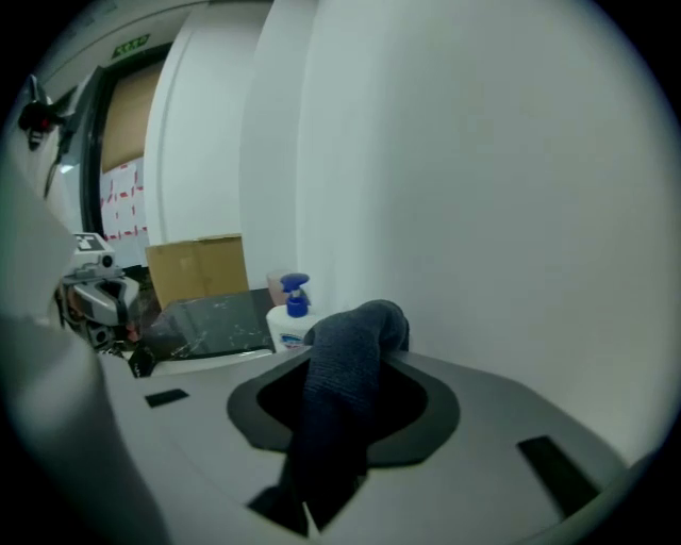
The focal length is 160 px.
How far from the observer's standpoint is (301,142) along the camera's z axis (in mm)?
433

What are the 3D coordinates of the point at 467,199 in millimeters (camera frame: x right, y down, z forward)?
(75, -41, 77)

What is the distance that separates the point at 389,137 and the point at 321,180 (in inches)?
8.53

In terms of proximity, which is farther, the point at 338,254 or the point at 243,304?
the point at 243,304

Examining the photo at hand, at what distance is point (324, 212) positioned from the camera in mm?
316

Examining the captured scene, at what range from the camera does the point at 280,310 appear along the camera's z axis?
0.224 metres

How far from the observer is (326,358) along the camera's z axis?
0.077 m

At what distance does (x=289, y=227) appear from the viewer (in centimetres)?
57.0

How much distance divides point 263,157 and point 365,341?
24.51 inches

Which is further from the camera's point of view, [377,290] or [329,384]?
[377,290]

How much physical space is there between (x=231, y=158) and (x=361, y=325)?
974 mm

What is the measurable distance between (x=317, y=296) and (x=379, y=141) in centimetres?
35.2

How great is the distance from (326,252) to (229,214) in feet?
2.378

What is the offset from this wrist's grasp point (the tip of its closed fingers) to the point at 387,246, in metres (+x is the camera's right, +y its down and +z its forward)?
(0.052, -0.075, 0.045)

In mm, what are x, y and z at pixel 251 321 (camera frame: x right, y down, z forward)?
(-245, 145, 392)

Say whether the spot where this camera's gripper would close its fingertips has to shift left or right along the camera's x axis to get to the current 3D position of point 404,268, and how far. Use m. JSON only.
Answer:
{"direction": "right", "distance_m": 0.061}

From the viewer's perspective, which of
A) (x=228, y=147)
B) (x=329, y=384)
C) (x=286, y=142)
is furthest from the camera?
(x=228, y=147)

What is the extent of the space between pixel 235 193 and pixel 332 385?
3.069 feet

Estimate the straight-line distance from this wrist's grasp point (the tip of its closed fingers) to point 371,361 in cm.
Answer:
3.5

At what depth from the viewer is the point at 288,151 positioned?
47.2 centimetres

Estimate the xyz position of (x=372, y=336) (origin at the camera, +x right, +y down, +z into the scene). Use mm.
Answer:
(18, 39, 87)

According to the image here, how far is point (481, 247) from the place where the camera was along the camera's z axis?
7.6cm

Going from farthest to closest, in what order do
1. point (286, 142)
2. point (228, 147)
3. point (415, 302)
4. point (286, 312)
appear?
point (228, 147)
point (286, 142)
point (286, 312)
point (415, 302)

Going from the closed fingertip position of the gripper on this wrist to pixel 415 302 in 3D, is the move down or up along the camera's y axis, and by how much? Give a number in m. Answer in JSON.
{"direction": "up", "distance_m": 0.025}

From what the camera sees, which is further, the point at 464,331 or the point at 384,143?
the point at 384,143

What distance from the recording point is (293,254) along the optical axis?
61.1cm

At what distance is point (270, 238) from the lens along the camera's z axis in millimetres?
558
